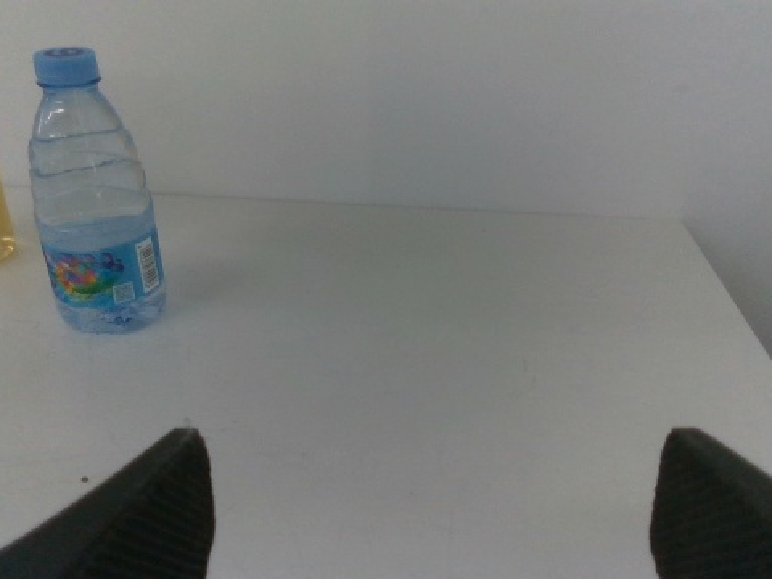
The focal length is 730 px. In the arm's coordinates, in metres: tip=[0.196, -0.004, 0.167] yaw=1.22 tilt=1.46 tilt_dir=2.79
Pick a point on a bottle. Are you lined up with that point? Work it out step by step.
Bottle: pixel (90, 192)
Spot straight below the gripper: below the picture
Offset right in the picture: about -0.175 m
Offset up in the picture: about 0.291 m
Picture right, in the arm's axes = (cos(yaw), sin(yaw)) = (cos(1.22), sin(1.22)) = (0.344, 0.939)
Picture up, in the arm's axes = (-sin(yaw), cos(yaw)) = (-0.939, 0.344)
Move = offset right * picture right + offset up * picture up = -0.175 * (0.344, 0.939) + 0.291 * (-0.939, 0.344) = (-0.333, -0.064) m
New position = tip + move = (0.196, -0.004) + (-0.333, -0.064) = (-0.137, -0.068) m
Length of the move = sqrt((-0.333)^2 + (-0.064)^2) = 0.339 m
Lined up (within 0.02 m)? 0.339 >= 0.02, so no
